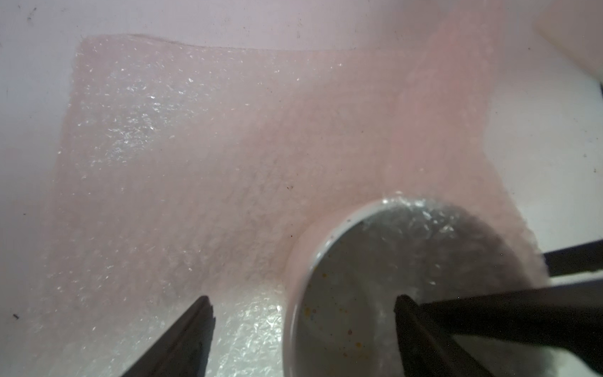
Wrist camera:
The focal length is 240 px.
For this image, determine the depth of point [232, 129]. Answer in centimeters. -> about 17 cm
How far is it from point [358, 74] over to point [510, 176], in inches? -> about 6 in
